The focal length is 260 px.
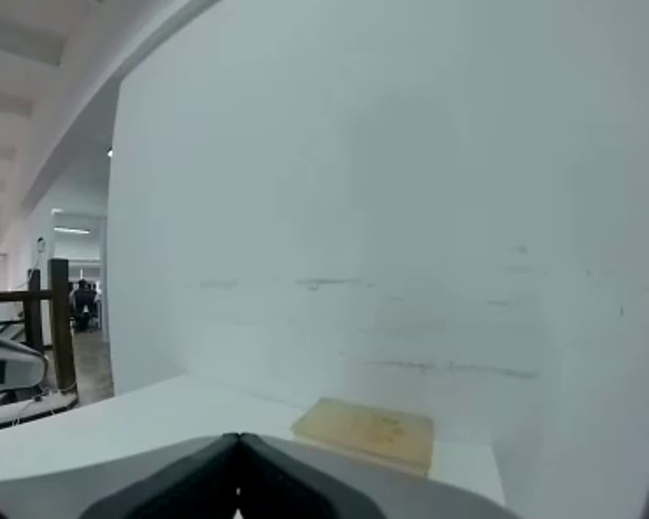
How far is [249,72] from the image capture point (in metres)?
0.697

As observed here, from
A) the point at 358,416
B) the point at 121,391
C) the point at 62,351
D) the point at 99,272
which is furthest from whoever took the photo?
the point at 99,272

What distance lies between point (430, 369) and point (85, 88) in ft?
7.539

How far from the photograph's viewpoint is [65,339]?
1428 mm

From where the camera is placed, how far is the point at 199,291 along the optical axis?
69.2 cm

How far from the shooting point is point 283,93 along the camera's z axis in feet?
2.126

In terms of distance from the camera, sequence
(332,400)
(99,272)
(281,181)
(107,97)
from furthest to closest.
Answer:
1. (99,272)
2. (107,97)
3. (281,181)
4. (332,400)

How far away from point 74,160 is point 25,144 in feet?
7.322

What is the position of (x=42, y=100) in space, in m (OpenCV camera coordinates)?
(-3.180, -2.233, 1.904)

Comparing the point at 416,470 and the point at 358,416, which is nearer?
the point at 416,470

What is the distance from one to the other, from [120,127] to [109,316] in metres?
0.932

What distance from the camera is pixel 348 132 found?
0.578 m

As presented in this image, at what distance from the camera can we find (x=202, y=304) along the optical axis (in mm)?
681

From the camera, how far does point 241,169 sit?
67.3cm

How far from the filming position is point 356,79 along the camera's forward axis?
0.582m

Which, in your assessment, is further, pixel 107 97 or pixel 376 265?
pixel 107 97

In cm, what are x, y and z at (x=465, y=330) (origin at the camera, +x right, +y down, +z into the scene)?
(25.6, 11.6, 46.4)

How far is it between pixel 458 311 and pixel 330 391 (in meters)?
0.297

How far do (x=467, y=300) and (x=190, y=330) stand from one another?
2.300 feet

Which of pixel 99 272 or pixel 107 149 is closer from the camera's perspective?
pixel 107 149

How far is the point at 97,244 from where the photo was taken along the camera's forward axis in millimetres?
3778

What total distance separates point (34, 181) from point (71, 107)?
4.041ft

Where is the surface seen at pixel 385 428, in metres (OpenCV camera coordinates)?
(0.118, 0.279, 0.408)
